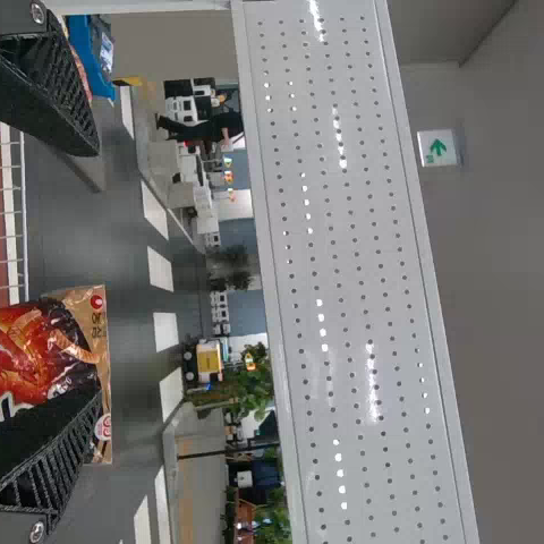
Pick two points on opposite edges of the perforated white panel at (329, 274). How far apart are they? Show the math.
Physical span ≈ 18.8 cm
Endpoints: (263, 283), (432, 262)
Span in the image = √((432 - 263)² + (283 - 262)²) = 170 px
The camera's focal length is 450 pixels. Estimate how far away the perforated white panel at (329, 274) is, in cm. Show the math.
Depth = focal length × physical span / span in the image = 450 × 18.8 / 170 = 49.8 cm
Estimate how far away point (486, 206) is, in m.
2.305
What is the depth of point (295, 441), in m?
0.454
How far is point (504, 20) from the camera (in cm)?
214.5
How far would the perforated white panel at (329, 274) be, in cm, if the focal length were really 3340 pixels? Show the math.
Depth = focal length × physical span / span in the image = 3340 × 18.8 / 170 = 369.4 cm
